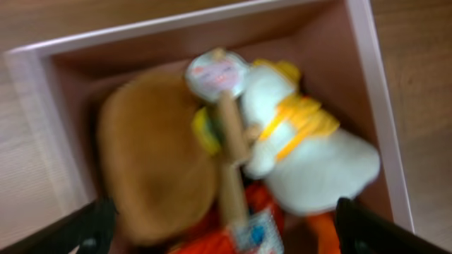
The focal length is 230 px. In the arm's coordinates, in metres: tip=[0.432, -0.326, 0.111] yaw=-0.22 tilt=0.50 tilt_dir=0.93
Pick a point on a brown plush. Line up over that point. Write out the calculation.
Brown plush: at (159, 168)
Spot straight below the gripper: (205, 178)
Gap right in the image ~ -0.028 m
Gap up in the image ~ 0.008 m
Image right, in the arm's axes = (cos(yaw), sin(yaw)) = (cos(-0.22), sin(-0.22)) = (0.976, -0.218)
Image up, in the arm's axes = (-sin(yaw), cos(yaw)) = (0.218, 0.976)
Move = gap right * image right + gap up * image up = -0.028 * (0.976, -0.218) + 0.008 * (0.218, 0.976) = (-0.026, 0.014) m
Goal = tip + move = (0.432, -0.326) + (-0.026, 0.014) = (0.406, -0.312) m
Distance to move = sqrt((-0.026)**2 + 0.014**2) = 0.030 m
Already lined up (within 0.02 m)? 0.030 >= 0.02, so no
